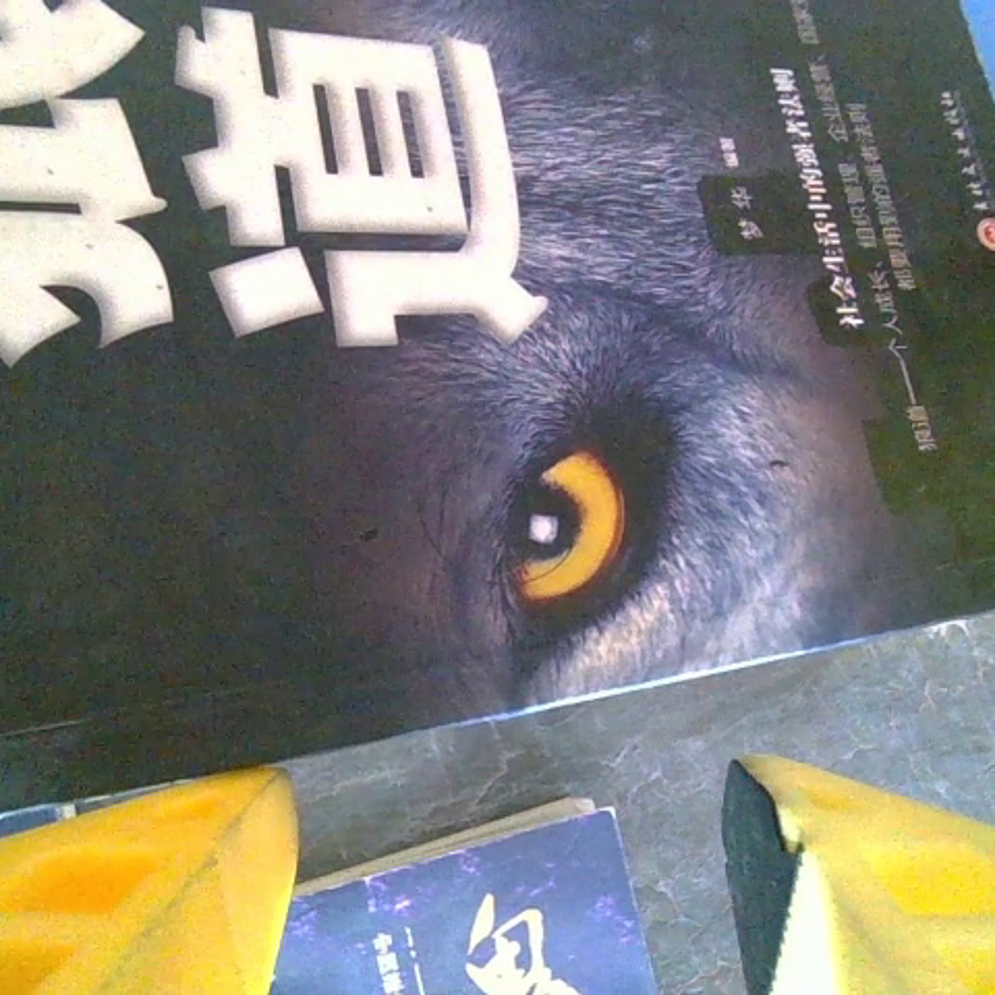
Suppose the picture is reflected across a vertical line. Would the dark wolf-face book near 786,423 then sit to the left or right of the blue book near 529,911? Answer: left
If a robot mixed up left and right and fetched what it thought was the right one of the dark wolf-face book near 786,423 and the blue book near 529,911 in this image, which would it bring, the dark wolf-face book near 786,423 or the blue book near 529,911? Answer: the blue book
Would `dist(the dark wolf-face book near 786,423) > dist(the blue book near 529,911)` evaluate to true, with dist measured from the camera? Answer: no
